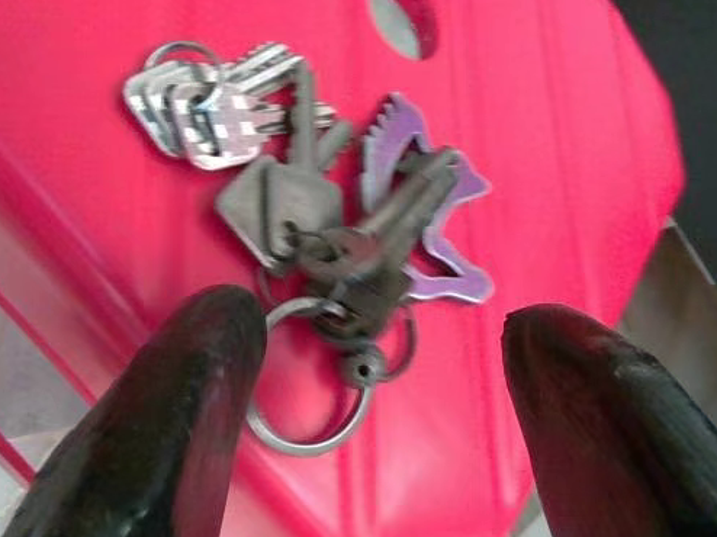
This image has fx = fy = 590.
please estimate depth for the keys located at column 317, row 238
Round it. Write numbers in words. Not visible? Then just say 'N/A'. thirteen centimetres
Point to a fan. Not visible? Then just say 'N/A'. N/A
